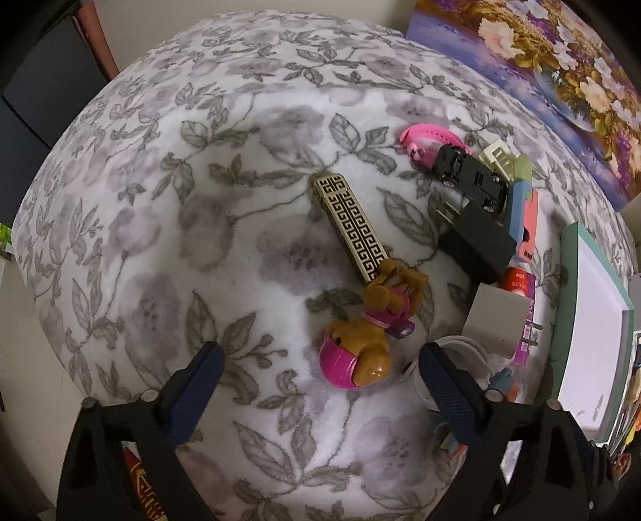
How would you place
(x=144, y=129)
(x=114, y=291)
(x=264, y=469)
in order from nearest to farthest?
1. (x=264, y=469)
2. (x=114, y=291)
3. (x=144, y=129)

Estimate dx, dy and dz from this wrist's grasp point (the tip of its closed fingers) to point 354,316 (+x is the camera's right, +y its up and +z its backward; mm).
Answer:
(23, 8, -26)

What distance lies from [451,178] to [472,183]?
2.2 cm

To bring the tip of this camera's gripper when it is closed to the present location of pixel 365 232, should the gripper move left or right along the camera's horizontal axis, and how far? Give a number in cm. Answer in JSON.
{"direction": "right", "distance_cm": 3.0}

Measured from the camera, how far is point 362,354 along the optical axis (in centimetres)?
11.7

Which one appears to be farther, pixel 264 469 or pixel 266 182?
pixel 266 182

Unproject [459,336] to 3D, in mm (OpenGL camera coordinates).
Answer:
(91, -40, -138)

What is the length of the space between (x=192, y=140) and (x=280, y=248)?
0.483 feet

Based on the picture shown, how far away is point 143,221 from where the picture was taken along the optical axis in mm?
167

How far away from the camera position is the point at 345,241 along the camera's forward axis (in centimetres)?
15.6

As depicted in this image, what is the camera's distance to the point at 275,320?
0.154 m

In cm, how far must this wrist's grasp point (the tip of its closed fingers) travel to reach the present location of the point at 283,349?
3.3

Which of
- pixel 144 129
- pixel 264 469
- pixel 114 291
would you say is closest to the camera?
pixel 264 469

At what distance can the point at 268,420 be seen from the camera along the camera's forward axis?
5.48 inches

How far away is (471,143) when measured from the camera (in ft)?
0.653

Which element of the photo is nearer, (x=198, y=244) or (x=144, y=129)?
(x=198, y=244)

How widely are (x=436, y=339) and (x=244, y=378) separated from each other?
5.23 inches

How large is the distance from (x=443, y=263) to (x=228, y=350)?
0.164 meters

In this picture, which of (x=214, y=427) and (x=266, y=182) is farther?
(x=266, y=182)

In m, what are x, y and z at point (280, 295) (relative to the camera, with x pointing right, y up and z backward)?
(-0.025, -0.013, -0.158)

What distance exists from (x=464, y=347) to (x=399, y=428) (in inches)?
2.78

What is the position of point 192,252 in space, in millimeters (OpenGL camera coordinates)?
(-93, 17, -162)

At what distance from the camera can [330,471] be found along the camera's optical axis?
0.427 feet

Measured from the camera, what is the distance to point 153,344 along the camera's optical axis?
0.146 meters

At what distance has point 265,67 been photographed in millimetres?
218

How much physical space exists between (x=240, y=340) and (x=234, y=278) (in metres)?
0.042

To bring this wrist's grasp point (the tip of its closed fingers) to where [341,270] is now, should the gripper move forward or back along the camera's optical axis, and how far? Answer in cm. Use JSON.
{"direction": "forward", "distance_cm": 3.3}
